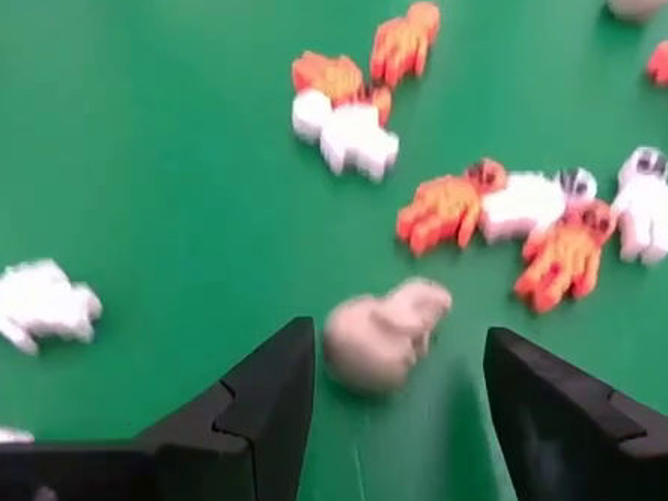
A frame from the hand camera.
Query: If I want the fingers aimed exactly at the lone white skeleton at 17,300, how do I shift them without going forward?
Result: left: 9.1 cm and up: 0.7 cm
